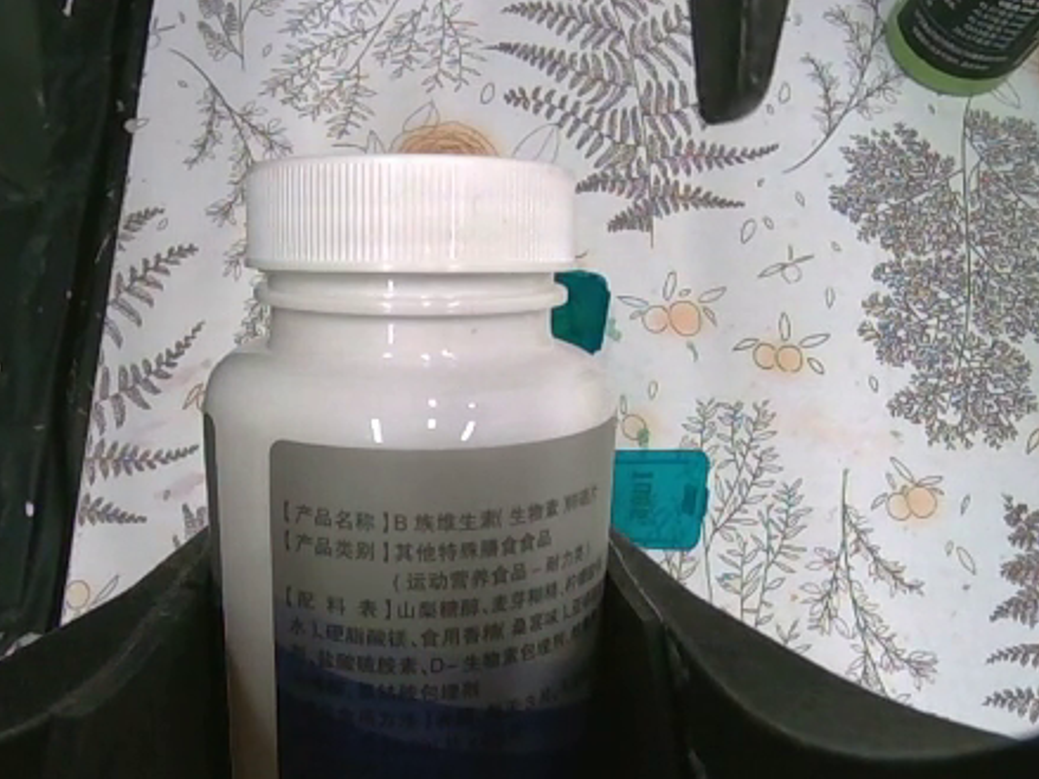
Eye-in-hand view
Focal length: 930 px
- Can you estimate how wide the cap seen at (417, 214) actually is? A rough figure will do.
- around 1cm
- Need the cap seen at (417, 214)'s length. A rough figure will do.
- around 4cm
- Find the distance between the bottle seen at (412, 446) and the cap seen at (417, 214). A rough figure will do.
- around 2cm
